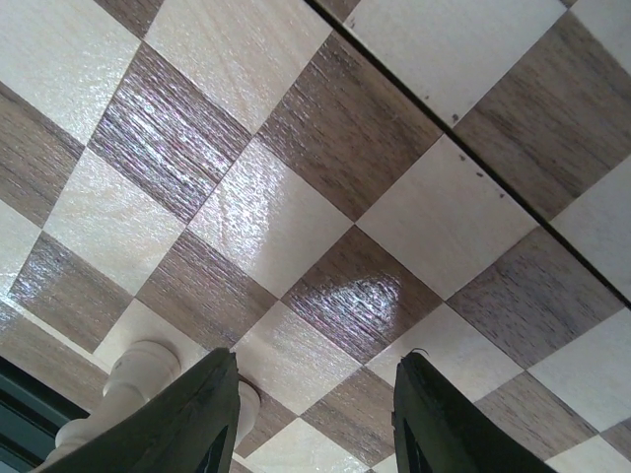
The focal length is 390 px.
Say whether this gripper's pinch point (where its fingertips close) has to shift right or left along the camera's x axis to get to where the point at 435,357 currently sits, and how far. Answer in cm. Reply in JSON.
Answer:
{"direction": "right", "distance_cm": 3.1}

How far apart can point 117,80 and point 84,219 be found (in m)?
0.04

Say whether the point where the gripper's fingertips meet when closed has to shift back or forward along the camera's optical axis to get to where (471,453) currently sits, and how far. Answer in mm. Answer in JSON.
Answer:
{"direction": "back", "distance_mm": 43}

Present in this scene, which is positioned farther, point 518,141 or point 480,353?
point 480,353

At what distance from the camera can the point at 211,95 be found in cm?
8.5

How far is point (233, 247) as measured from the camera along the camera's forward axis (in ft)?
0.33

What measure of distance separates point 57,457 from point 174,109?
0.266ft

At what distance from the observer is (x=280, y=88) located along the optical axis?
0.08m

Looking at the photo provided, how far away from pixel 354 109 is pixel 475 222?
0.04 meters

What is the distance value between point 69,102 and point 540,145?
0.348 feet

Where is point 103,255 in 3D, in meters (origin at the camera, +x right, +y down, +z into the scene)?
(-0.059, 0.005, 0.106)

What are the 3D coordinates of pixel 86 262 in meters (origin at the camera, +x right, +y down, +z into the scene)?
(-0.065, 0.008, 0.108)

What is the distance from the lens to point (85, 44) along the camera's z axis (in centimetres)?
8.4

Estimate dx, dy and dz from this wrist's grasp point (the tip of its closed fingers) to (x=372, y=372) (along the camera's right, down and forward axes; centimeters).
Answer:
(1.5, 0.5, 1.4)

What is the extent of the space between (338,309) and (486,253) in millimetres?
39

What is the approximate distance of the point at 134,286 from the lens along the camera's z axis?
0.11 meters

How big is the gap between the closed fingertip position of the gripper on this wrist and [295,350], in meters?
0.02

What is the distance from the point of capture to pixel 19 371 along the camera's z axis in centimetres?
17.4

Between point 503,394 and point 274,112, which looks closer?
point 274,112

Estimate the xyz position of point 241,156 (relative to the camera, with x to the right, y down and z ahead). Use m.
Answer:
(-0.017, -0.018, 0.089)

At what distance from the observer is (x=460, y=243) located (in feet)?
0.30

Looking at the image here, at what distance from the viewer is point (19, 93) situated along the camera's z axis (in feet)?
0.30

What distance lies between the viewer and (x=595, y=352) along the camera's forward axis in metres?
0.10

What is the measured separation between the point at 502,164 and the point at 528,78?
17 millimetres
